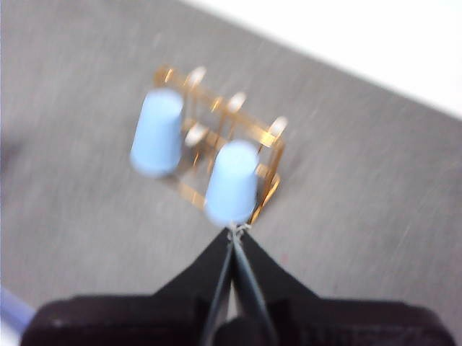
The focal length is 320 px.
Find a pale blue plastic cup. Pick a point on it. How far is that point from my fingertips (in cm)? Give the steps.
Where the fingertips would meet: pixel (239, 249), depth ≈ 12.3 cm
Pale blue plastic cup: pixel (156, 148), depth ≈ 48.5 cm
Ahead = object depth − fingertip depth = 48.5 − 12.3 = 36.2 cm
Right of the fingertips ≈ -12.1 cm
Down from the fingertips ≈ -6.5 cm
Straight-line distance = √(ahead² + right² + down²) = √(36.2² + (-12.1)² + (-6.5)²) = 38.7 cm
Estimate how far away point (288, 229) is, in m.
0.555
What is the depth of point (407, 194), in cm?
62.2
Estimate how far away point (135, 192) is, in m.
0.560
